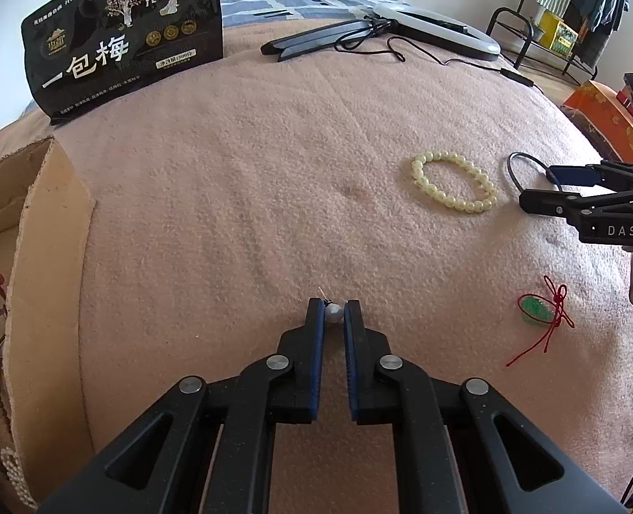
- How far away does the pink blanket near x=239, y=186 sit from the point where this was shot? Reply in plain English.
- From the viewpoint of this photo, the pink blanket near x=239, y=186 is 161 mm away.
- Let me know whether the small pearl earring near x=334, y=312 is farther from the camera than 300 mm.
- nope
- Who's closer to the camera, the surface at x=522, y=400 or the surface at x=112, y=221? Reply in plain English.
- Of the surface at x=522, y=400 and the surface at x=112, y=221, nearest the camera position is the surface at x=522, y=400.
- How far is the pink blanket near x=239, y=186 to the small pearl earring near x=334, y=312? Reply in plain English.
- A string stretched from the pink blanket near x=239, y=186 to the small pearl earring near x=334, y=312 would measure 93 mm.
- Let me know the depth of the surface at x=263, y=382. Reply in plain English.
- From where the picture was taken, the surface at x=263, y=382 is about 68 mm away.
